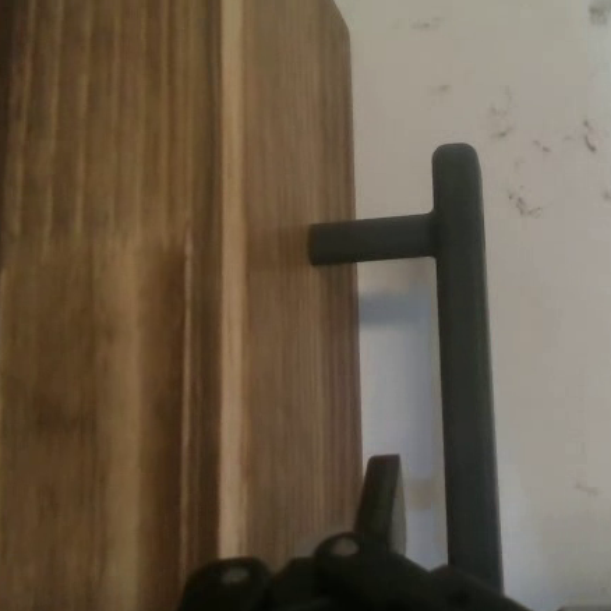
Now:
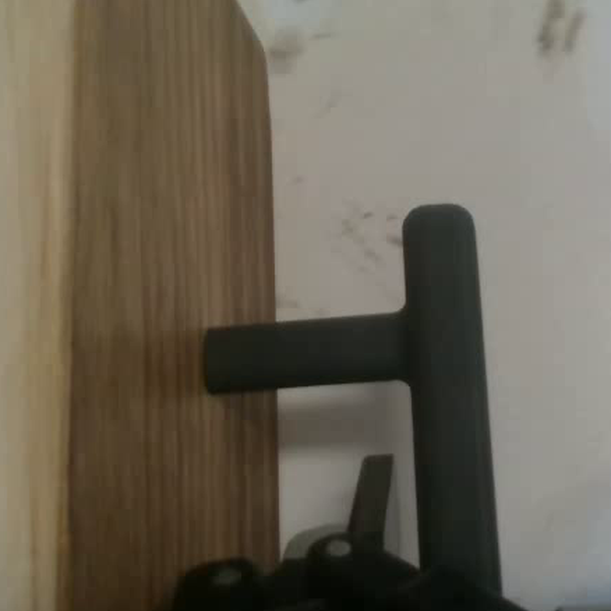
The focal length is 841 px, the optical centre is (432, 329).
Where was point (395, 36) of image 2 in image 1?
out of view
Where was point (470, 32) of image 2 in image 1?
out of view
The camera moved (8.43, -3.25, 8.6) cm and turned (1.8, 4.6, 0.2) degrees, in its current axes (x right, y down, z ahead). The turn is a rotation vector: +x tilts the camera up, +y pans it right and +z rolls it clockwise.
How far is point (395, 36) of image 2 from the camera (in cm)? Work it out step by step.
Same point in image 1: out of view, so can't triangulate
Depth by eye ≈ 24.9 cm
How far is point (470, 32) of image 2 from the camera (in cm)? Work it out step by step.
Same point in image 1: out of view, so can't triangulate
Depth by eye ≈ 24.7 cm
